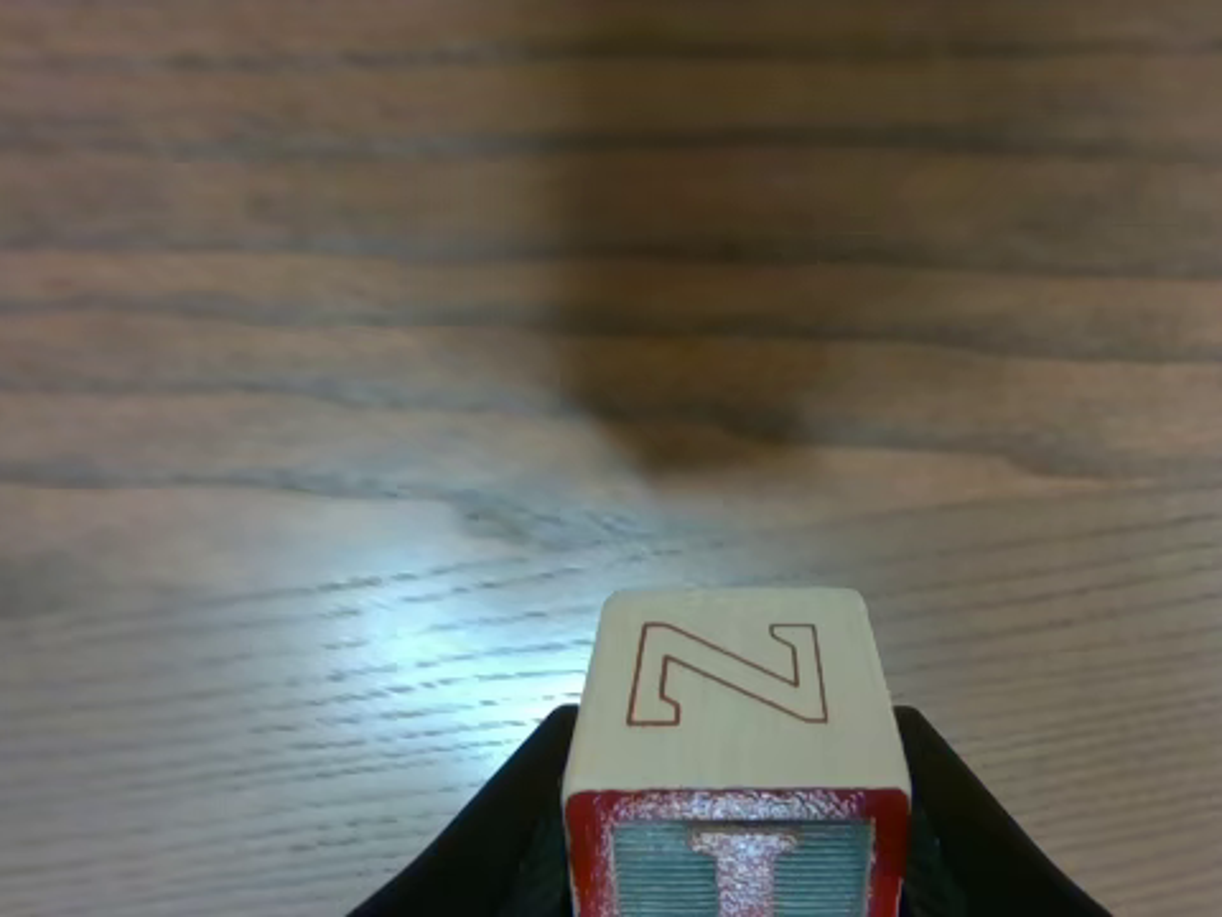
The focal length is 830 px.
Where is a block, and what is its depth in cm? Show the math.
Location: (737, 775)
Edge pixels: (571, 752), (902, 752)
Apparent size = 902 - 571 = 331 px
True size: about 3.0 cm
Depth = focal length * true size / apparent size = 830 * 3.0 / 331 = 7.5 cm
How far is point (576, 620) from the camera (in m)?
0.140
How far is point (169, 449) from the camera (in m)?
0.125
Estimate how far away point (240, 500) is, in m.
0.129
